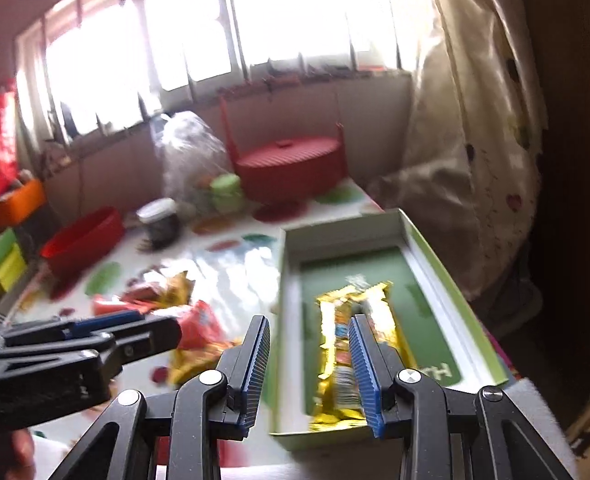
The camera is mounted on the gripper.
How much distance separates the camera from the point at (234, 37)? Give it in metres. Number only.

0.550

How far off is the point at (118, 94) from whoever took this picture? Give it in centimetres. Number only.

57.4

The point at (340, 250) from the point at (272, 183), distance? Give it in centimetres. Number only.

21.7

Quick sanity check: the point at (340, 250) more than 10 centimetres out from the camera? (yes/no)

Yes.

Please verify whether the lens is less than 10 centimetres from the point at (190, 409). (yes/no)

Yes.

